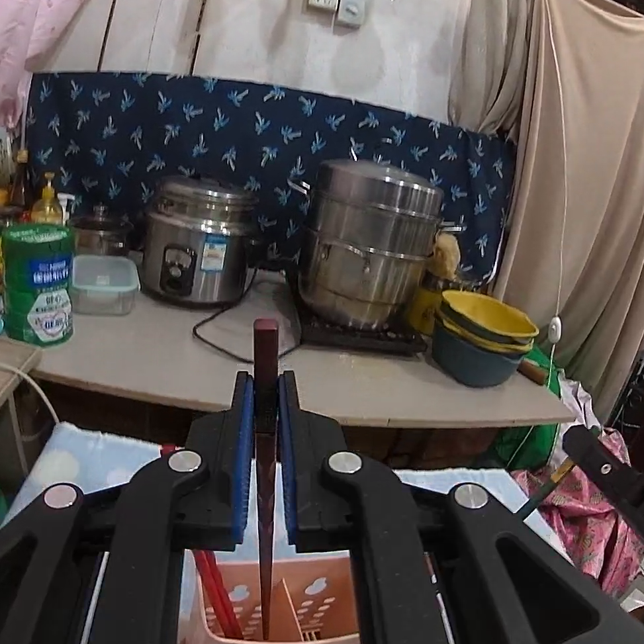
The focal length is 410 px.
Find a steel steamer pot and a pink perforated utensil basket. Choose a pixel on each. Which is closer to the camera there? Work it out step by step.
Steel steamer pot: pixel (372, 221), depth: about 73.4 cm
Pink perforated utensil basket: pixel (321, 609), depth: about 24.5 cm
Depths: 24.5 < 73.4
Answer: pink perforated utensil basket
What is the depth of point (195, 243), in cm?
81.0
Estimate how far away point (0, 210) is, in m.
0.80
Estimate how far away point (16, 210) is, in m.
0.82
